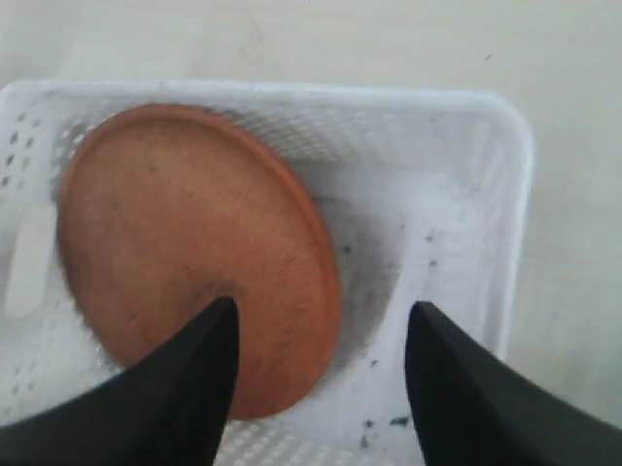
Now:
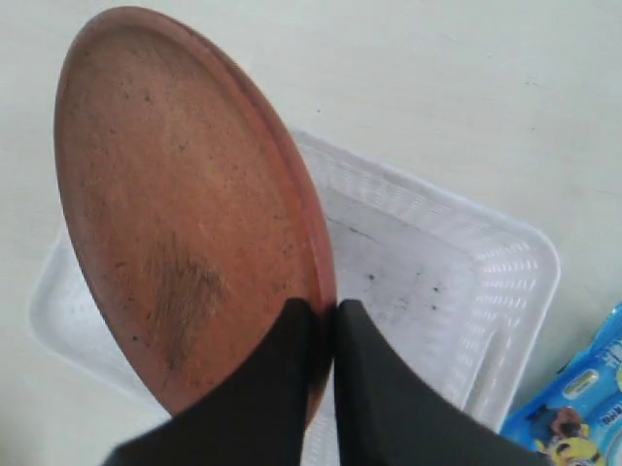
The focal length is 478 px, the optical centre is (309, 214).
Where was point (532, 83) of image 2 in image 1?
out of view
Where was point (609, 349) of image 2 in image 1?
out of view
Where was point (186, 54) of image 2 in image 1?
moved
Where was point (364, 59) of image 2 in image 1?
out of view
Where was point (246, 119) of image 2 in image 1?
moved
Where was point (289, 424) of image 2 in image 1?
on the gripper
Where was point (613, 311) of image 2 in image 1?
out of view
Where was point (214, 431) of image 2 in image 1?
on the gripper
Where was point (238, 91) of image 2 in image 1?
moved
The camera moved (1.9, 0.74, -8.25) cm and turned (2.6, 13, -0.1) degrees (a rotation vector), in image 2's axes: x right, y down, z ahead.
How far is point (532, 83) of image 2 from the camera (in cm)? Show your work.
Same point in image 1: out of view, so can't triangulate
Depth by eye ≈ 30.5 cm
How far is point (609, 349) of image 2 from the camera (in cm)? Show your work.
Same point in image 1: out of view, so can't triangulate
Depth by eye ≈ 26.0 cm
